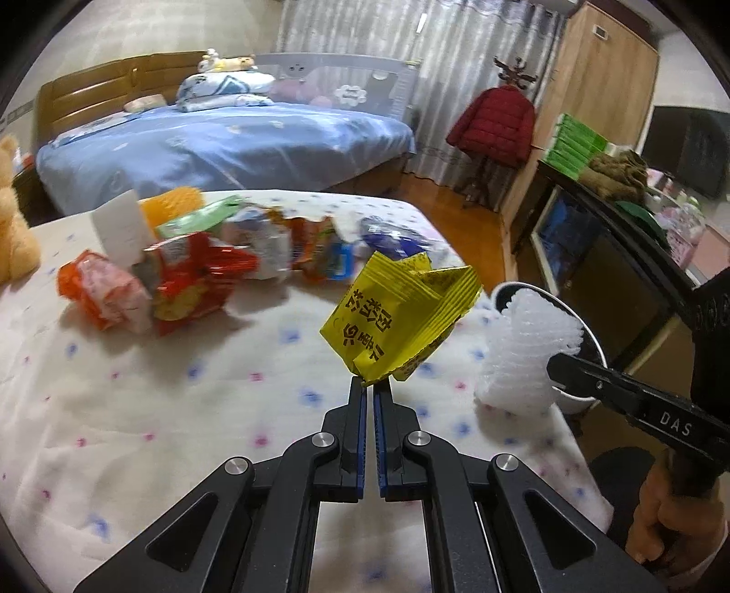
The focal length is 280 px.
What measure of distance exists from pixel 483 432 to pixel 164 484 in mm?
199

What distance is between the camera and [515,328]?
0.161 metres

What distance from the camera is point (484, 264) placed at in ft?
4.683

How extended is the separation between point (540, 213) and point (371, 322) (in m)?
1.344

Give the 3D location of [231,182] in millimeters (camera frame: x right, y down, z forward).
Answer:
(-281, -265, 479)

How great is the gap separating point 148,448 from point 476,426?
20.7 centimetres

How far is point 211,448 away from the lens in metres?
0.124

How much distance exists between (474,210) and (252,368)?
2.303 meters

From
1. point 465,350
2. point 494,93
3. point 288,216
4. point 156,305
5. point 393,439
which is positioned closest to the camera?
point 393,439

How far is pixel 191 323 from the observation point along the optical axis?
0.580 feet

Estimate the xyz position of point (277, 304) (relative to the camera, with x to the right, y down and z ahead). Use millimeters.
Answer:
(-72, -7, 211)

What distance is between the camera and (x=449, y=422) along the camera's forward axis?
0.170 metres

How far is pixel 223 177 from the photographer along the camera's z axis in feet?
1.501

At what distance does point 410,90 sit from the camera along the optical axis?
1.425 m

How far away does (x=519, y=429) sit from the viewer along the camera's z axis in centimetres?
17.4

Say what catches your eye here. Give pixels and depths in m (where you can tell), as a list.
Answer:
- yellow snack wrapper (402, 319): 0.113 m
- white foam block (121, 226)
- dark cabinet (607, 256): 0.453 m
- blue bed (219, 146): 0.440 m

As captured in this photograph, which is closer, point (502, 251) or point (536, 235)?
point (536, 235)

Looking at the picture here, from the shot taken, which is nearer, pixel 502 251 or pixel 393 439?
pixel 393 439
